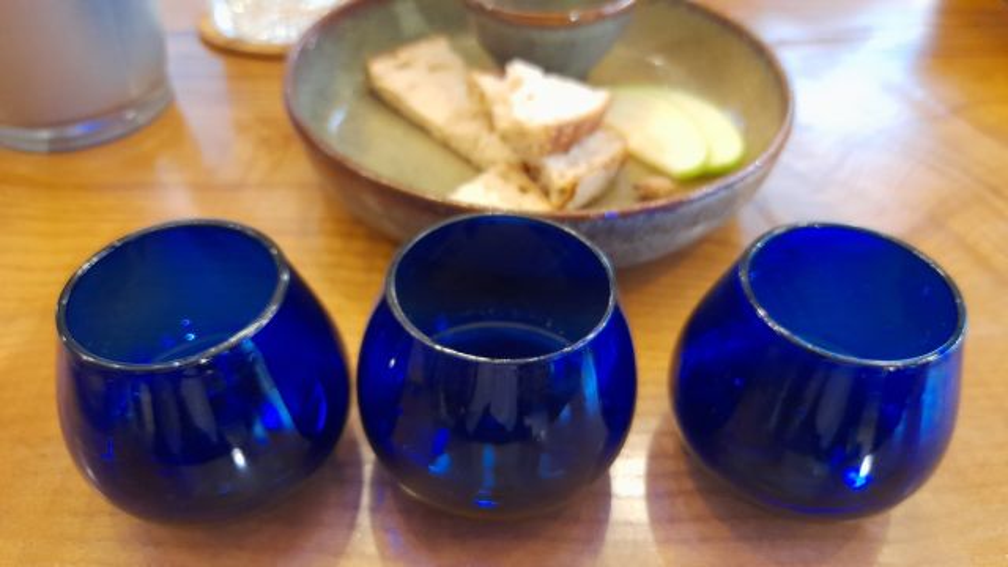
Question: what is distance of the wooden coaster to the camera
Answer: ~54.6 centimetres.

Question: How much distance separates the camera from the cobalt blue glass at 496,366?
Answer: ~33.1 centimetres.

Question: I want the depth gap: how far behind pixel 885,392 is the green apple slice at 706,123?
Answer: ~16.7 centimetres.

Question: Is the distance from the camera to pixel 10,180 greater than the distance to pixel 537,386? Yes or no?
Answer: Yes.

